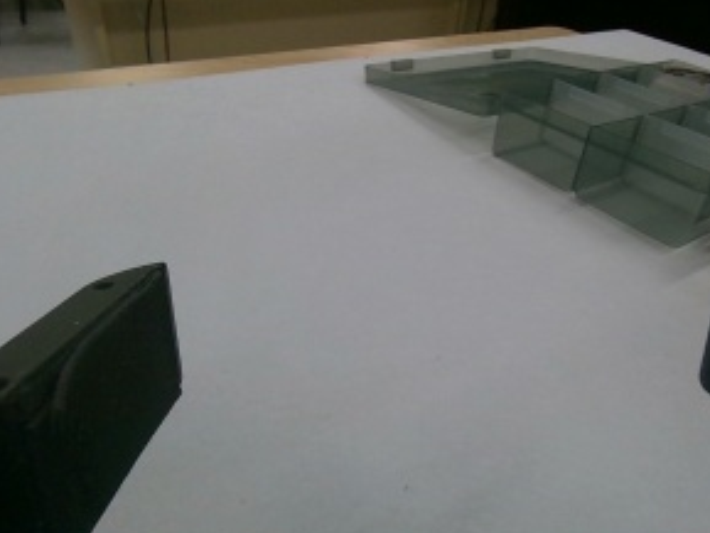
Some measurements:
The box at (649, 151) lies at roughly 243 millimetres from the camera.
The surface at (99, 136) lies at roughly 313 millimetres from the camera.
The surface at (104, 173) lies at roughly 280 millimetres from the camera.
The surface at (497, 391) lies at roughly 178 millimetres from the camera.
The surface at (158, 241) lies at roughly 236 millimetres from the camera.
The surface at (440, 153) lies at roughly 325 millimetres from the camera.
